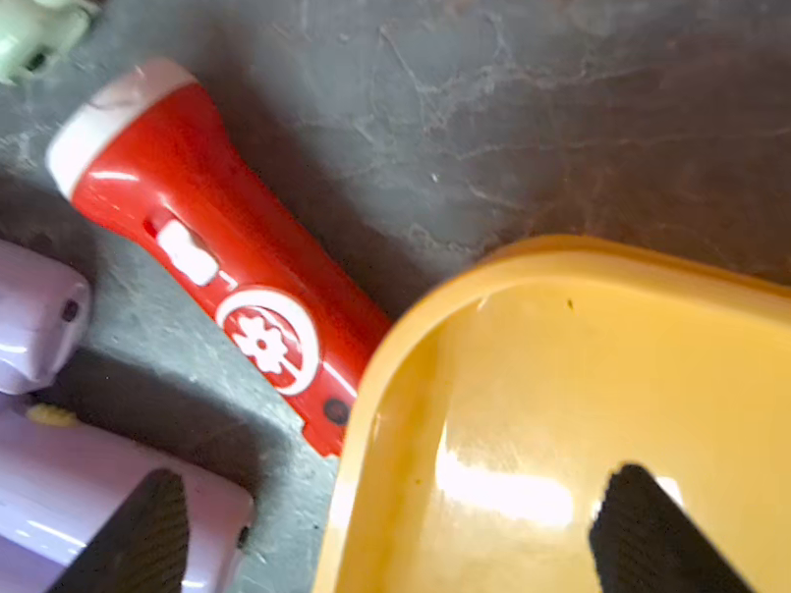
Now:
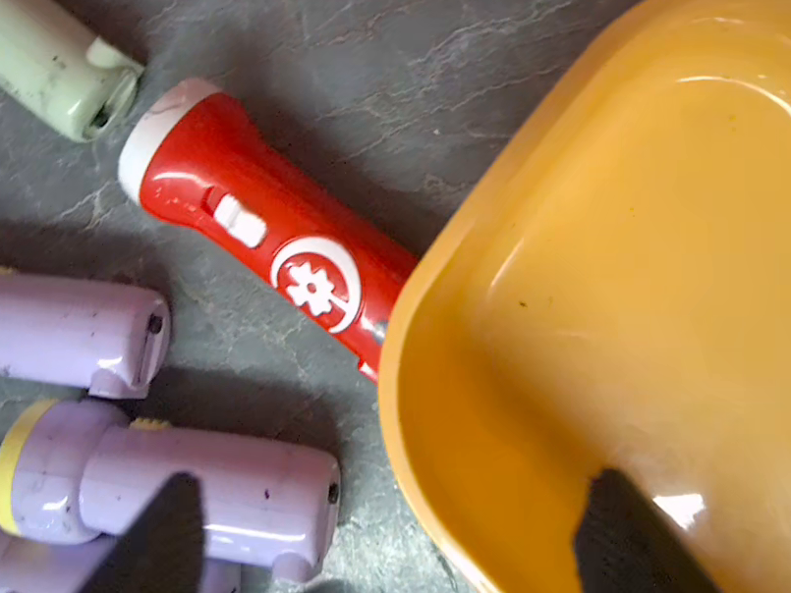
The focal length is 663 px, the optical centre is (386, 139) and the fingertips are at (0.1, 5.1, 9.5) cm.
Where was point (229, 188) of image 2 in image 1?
[179, 213]
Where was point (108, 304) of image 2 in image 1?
[18, 287]
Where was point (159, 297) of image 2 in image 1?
[81, 279]
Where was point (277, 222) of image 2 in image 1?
[231, 264]
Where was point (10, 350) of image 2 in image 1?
out of view
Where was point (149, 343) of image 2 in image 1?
[61, 331]
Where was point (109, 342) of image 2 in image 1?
[13, 332]
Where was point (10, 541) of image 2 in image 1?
out of view
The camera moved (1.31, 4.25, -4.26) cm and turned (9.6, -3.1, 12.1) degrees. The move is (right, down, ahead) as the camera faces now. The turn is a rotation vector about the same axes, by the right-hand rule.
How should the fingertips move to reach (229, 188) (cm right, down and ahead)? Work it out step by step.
Match in image 1: (179, 213)
Lens distortion: small
Corrected for the turn = (179, 213) rotated by (-9.6, 3.1, -12.1) degrees = (243, 366)
Shift in y = 366 − 188 = 178 px
Pixels from centre = 366 − 139 = 227 px
Depth = (focal length × move down − pixels from centre × move ahead) / shift = (663 × 4.25 − 227 × (-4.26)) / 178 = (2817.75 − (-967.02)) / 178 = 3784.77 / 178 = 21.3 cm
Right of the camera = (x − centre x) × depth / focal length = (229 − 386) × 21.3 / 663 = -5.0 cm
Down from the camera = (y − centre y) × depth / focal length = (188 − 139) × 21.3 / 663 = 1.6 cm
From the fingertips = (right, down, depth) − fingertips = (-5.0, 1.6, 21.3) − (0.1, 5.1, 9.5) = (-5.1, -3.5, 11.8) cm
Between the fingers? no
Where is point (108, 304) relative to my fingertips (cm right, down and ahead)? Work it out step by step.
Match in image 1: (18, 287)
Lens distortion: small
Corrected for the turn = (18, 287) rotated by (-9.6, 3.1, -12.1) degrees = (94, 477)
Shift in y = 477 − 304 = 173 px
Pixels from centre = 477 − 139 = 338 px
Depth = (focal length × move down − pixels from centre × move ahead) / shift = (663 × 4.25 − 338 × (-4.26)) / 173 = (2817.75 − (-1439.88)) / 173 = 4257.63 / 173 = 24.6 cm
Right of the camera ≈ -10.3 cm
Down from the camera ≈ 5.7 cm
From the fingertips = (right, down, depth) − fingertips = (-10.3, 5.7, 24.6) − (0.1, 5.1, 9.5) = (-10.4, 0.6, 15.1) cm
Between the fingers? no
